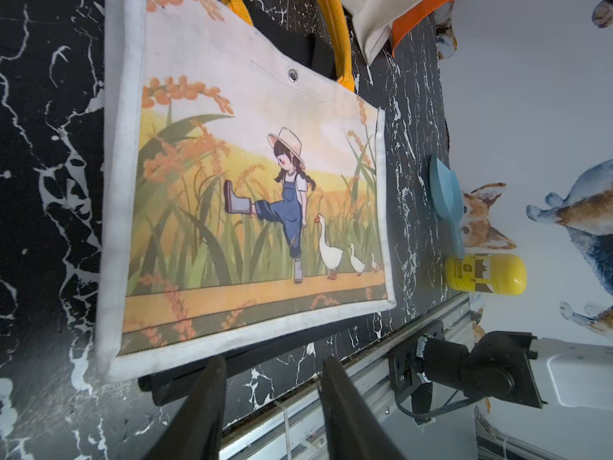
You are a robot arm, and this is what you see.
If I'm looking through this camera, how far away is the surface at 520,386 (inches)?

13.9 in

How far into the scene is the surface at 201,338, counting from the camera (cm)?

17.4 cm

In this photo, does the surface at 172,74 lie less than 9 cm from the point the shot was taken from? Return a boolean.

false

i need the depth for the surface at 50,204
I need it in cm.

13.5 cm

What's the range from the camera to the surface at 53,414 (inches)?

5.2 in

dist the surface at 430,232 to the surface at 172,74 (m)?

0.527 m

